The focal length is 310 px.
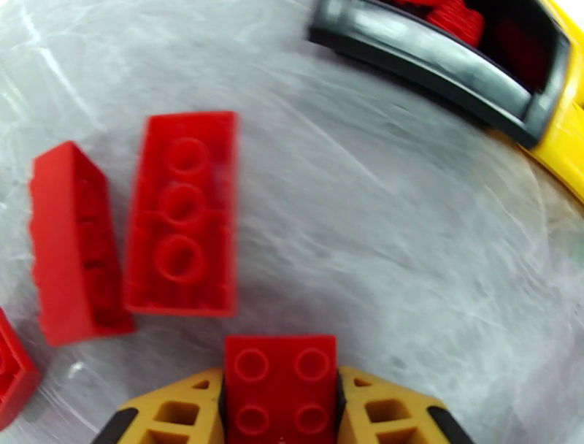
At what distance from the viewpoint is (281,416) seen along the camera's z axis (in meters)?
0.073

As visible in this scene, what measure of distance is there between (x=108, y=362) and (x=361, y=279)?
0.099 m

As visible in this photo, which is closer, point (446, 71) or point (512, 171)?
point (446, 71)

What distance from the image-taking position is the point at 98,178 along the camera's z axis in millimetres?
99

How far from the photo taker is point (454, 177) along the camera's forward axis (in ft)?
0.405

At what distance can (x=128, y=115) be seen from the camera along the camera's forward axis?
11.8cm

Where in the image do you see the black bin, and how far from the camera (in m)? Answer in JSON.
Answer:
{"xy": [431, 69], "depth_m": 0.100}

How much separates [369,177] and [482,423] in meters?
0.126

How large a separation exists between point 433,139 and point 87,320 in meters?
0.154

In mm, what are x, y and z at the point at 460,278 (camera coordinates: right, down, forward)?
(75, 21, 111)

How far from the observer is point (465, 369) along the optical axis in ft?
0.329

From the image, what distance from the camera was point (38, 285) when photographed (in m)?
0.067

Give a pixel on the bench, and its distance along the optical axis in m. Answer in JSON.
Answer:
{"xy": [379, 255], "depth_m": 0.110}

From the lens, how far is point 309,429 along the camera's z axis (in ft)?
0.235

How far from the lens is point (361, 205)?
115 millimetres

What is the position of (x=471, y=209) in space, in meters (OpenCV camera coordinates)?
(0.087, -0.009, 0.120)

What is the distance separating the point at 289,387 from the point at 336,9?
131 millimetres
